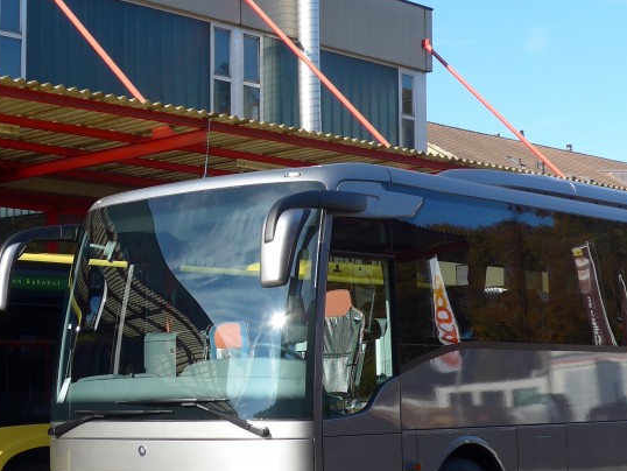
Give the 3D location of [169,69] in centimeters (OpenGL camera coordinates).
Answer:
(-209, 241, -2110)

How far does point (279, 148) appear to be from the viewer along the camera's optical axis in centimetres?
1622

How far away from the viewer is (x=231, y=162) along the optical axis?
1721 centimetres

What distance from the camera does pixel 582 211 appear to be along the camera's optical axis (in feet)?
40.8

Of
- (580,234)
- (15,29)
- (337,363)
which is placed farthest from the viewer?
(15,29)

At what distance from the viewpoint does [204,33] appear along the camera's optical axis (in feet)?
71.2

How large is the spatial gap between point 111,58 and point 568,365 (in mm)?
10124

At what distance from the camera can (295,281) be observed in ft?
30.3

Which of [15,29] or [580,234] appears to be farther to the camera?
[15,29]

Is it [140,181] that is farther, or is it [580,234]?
[140,181]

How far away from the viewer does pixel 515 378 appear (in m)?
11.1

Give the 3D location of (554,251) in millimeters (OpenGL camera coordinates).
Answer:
(1922, -128, -11838)

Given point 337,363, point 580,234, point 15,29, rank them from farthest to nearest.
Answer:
point 15,29, point 580,234, point 337,363

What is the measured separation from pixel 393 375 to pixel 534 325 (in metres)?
1.96

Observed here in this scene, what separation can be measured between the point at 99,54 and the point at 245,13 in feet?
14.1

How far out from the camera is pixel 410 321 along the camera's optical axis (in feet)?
32.8

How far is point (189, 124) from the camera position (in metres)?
14.4

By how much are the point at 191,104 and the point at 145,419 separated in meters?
12.5

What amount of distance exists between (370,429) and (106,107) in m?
5.34

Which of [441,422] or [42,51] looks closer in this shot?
[441,422]

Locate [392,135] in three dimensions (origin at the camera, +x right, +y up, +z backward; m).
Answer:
(1.34, 1.70, -25.09)

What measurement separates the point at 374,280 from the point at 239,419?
1.35 metres

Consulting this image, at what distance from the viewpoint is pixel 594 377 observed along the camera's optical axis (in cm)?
1210
